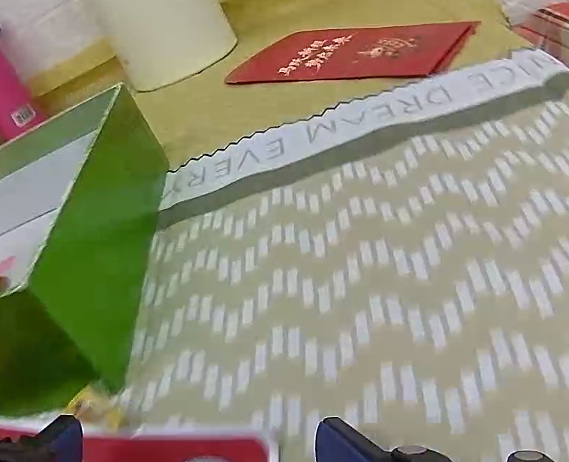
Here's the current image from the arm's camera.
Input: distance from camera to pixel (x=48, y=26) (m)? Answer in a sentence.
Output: From the lens, pixel (x=48, y=26) is about 0.607m away.
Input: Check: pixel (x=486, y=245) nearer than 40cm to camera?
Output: Yes.
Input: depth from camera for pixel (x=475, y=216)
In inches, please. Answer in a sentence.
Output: The distance between the lens and pixel (x=475, y=216) is 8.7in.
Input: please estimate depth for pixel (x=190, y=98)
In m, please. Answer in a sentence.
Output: Along the camera's viewing axis, pixel (x=190, y=98) is 0.482m out.
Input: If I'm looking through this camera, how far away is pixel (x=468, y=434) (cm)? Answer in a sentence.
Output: Seen from the camera, pixel (x=468, y=434) lies at a depth of 14.8cm.
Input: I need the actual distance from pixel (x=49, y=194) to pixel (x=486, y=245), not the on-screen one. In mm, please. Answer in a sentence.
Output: The distance of pixel (x=49, y=194) from pixel (x=486, y=245) is about 317mm.
